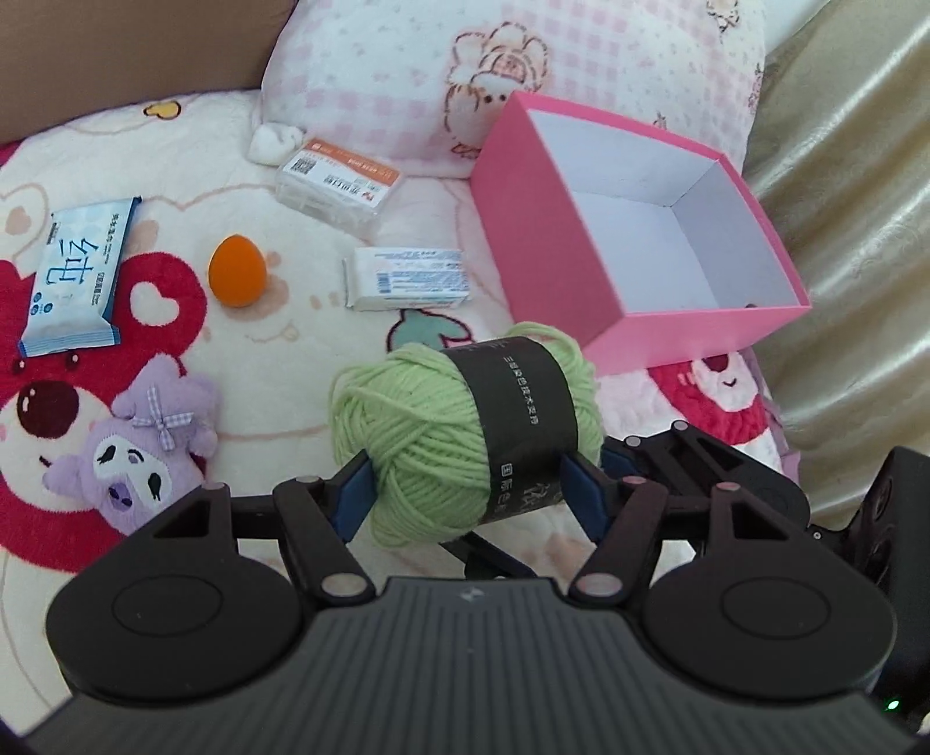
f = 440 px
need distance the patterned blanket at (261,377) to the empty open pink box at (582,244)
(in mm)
208 millimetres
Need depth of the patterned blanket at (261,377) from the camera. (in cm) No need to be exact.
24 centimetres
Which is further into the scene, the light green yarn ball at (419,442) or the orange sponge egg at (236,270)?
the orange sponge egg
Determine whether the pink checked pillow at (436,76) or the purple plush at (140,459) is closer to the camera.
the purple plush
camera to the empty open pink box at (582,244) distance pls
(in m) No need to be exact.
0.24 metres
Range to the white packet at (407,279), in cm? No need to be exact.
29 centimetres
